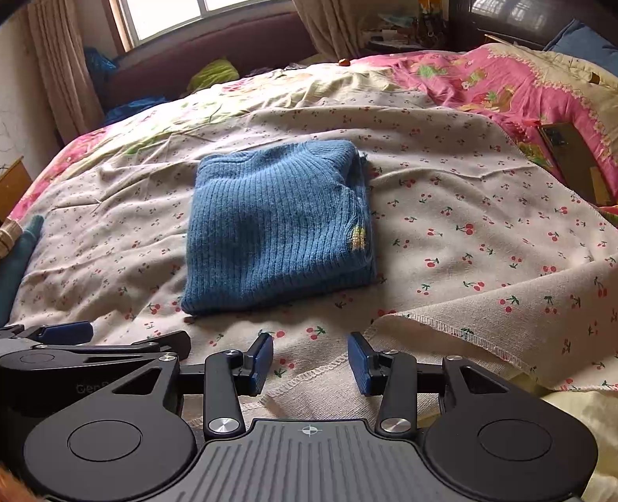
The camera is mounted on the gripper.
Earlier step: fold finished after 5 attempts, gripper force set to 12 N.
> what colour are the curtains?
beige
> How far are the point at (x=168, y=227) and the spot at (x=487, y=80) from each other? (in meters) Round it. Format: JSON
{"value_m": 0.69}
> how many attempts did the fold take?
5 attempts
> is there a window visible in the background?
Yes, there's a window at the top left.
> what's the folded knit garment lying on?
a cherry-print cloth on the bed
